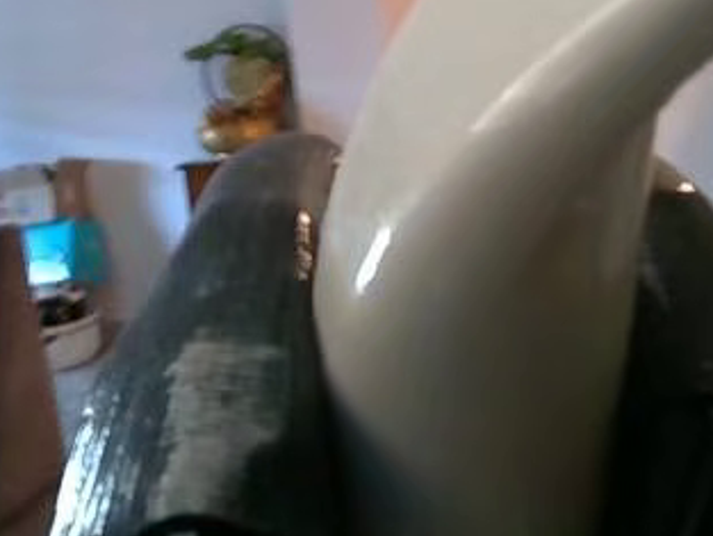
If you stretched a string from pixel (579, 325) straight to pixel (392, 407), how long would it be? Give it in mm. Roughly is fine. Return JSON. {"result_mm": 13}
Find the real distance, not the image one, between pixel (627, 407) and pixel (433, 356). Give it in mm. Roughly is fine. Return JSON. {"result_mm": 18}
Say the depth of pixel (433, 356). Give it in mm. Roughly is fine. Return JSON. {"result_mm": 58}
